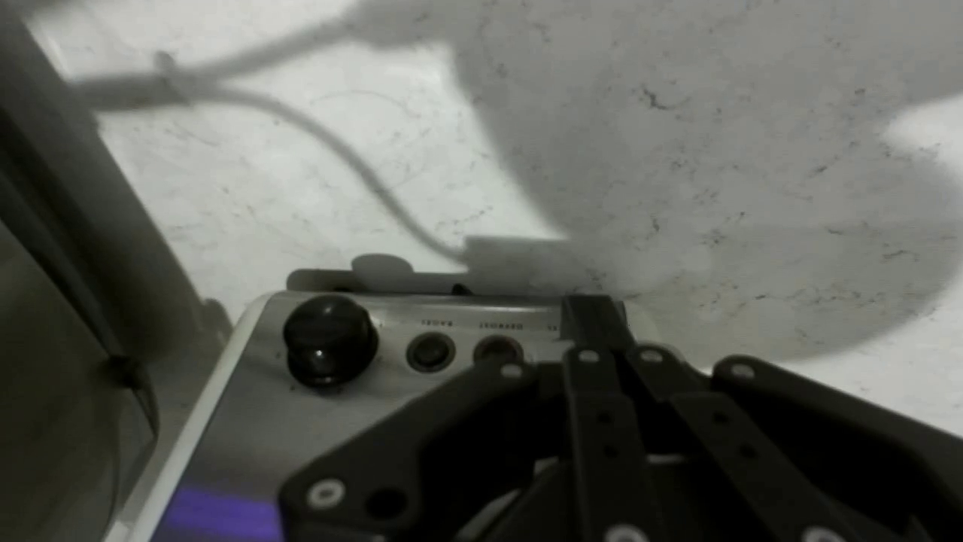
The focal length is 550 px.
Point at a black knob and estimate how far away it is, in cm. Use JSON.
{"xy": [329, 341], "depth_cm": 17.0}
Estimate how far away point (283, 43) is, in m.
0.16
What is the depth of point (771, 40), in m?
0.15
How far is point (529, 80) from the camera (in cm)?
16.3
